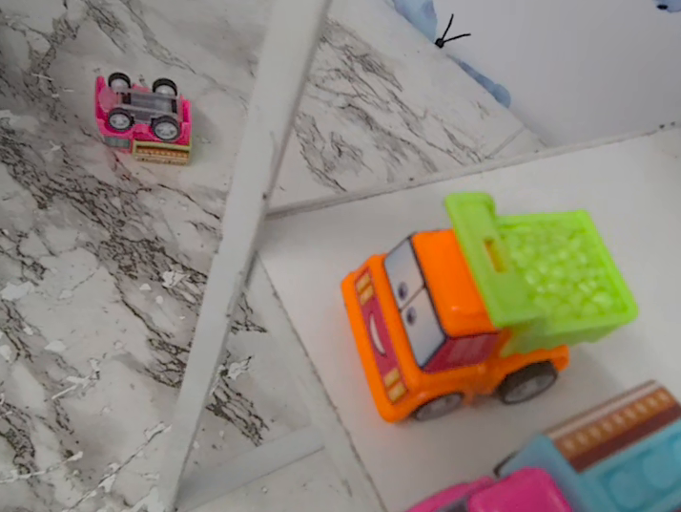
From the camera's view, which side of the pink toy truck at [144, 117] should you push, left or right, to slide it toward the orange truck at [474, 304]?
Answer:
left
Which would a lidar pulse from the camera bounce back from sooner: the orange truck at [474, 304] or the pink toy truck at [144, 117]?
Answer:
the orange truck
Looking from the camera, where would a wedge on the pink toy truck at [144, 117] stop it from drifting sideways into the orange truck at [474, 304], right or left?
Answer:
right
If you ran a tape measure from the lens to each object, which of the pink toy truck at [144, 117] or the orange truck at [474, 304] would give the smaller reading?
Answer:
the orange truck
